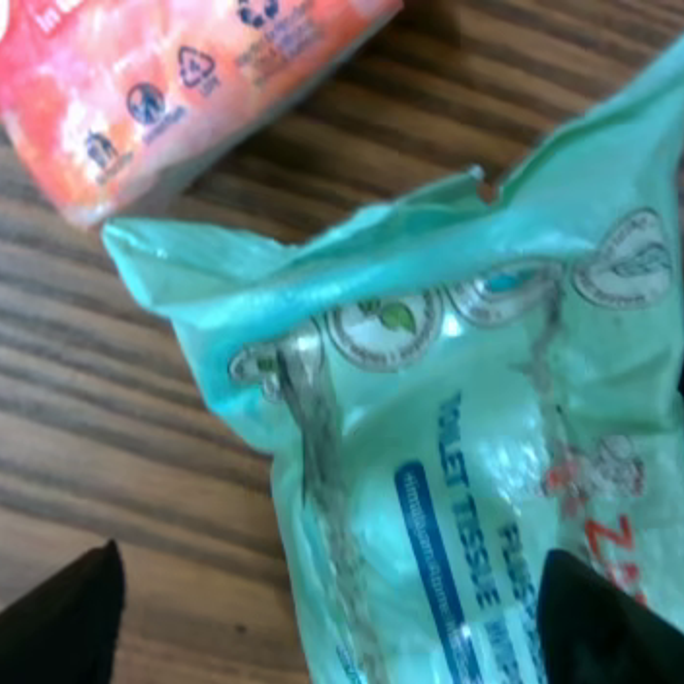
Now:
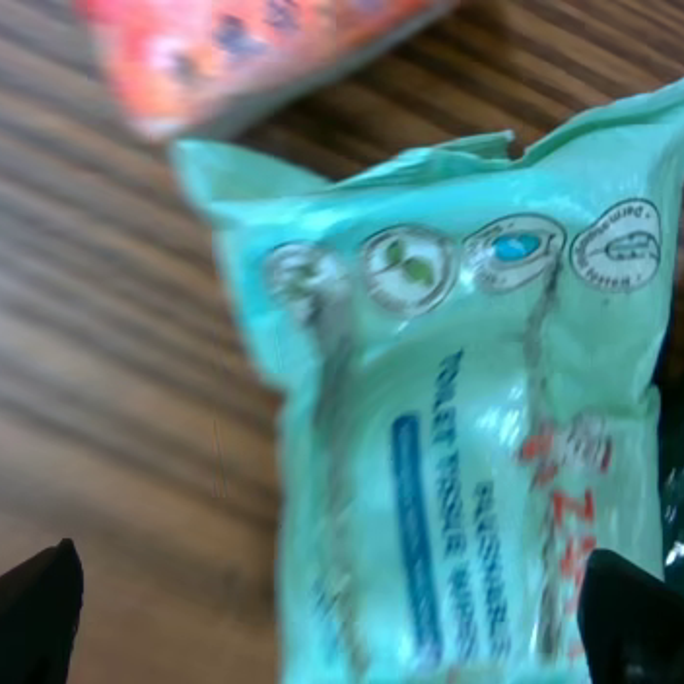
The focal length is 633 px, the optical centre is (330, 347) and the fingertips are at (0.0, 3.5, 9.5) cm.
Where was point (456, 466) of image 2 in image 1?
[474, 509]
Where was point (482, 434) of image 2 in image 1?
[497, 472]
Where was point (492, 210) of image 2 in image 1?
[475, 261]
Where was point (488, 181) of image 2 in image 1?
[464, 232]
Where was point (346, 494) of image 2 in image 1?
[355, 553]
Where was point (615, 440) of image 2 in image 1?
[645, 458]
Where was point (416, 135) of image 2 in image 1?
[374, 161]
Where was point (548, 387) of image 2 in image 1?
[565, 413]
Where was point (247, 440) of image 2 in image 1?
[237, 497]
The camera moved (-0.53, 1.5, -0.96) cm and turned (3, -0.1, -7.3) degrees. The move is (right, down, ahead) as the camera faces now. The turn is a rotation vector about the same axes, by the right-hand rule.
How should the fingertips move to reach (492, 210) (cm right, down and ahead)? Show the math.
In image 1: (475, 261)
Lens distortion: small
Without the rotation = (475, 261) rotated by (-3, 0.1, 7.3) degrees = (483, 313)
Disparity in y = 313 - 210 = 103 px
Pixels from centre = 313 - 347 = -34 px
Depth = (focal length * move down - pixels from centre * move ahead) / disparity = (633 * 1.5 - (-34) * (-0.96)) / 103 = (949.5 - 32.64) / 103 = 916.86 / 103 = 8.9 cm
Right of the camera = (x - centre x) * depth / focal length = (492 - 330) * 8.9 / 633 = 2.3 cm
Down from the camera = (y - centre y) * depth / focal length = (210 - 347) * 8.9 / 633 = -1.9 cm
From the fingertips = (right, down, depth) - fingertips = (2.3, -1.9, 8.9) - (0.0, 3.5, 9.5) = (2.3, -5.4, -0.6) cm
Would the fingertips close on that exact spot? no
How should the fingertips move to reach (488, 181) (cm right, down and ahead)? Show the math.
In image 1: (464, 232)
Lens distortion: small
Without the rotation = (464, 232) rotated by (-3, 0.1, 7.3) degrees = (475, 284)
Disparity in y = 284 - 181 = 103 px
Pixels from centre = 284 - 347 = -63 px
Depth = (focal length * move down - pixels from centre * move ahead) / disparity = (633 * 1.5 - (-63) * (-0.96)) / 103 = (949.5 - 60.48) / 103 = 889.02 / 103 = 8.6 cm
Right of the camera = (x - centre x) * depth / focal length = (488 - 330) * 8.6 / 633 = 2.1 cm
Down from the camera = (y - centre y) * depth / focal length = (181 - 347) * 8.6 / 633 = -2.3 cm
From the fingertips = (right, down, depth) - fingertips = (2.1, -2.3, 8.6) - (0.0, 3.5, 9.5) = (2.1, -5.8, -0.9) cm
Would the fingertips close on that exact spot? no
